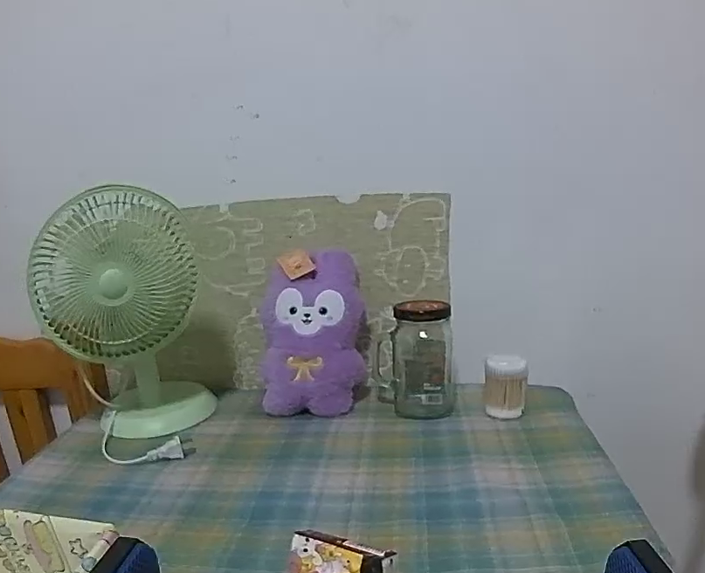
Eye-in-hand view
From the viewpoint of this photo, pixel <395, 220> is 75.1 centimeters away.
Pixel <39, 456> sits 59.4 centimeters from the camera.
The picture puts pixel <646, 530> at a depth of 38.5 centimeters.
The picture puts pixel <464, 229> at a depth of 74.1 centimeters.
